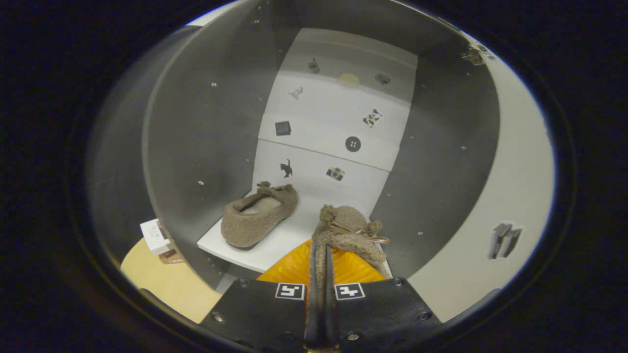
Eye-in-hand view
which one closer to camera, the shoe cabinet near x=196, y=147 or the spot at pixel x=273, y=113?
the shoe cabinet near x=196, y=147

From where this photo was taken, how far away is the shelf near x=230, y=247?
0.222 m

Camera-to-spot at pixel x=232, y=256 range?
0.206 m

So which is further, the spot at pixel x=338, y=187 or the spot at pixel x=414, y=187?
the spot at pixel x=338, y=187

Please give distance of the shelf near x=230, y=247 from the shoe cabinet near x=196, y=147.
0.191 m

How far does the camera sit from the spot at pixel x=205, y=125?
0.172 m

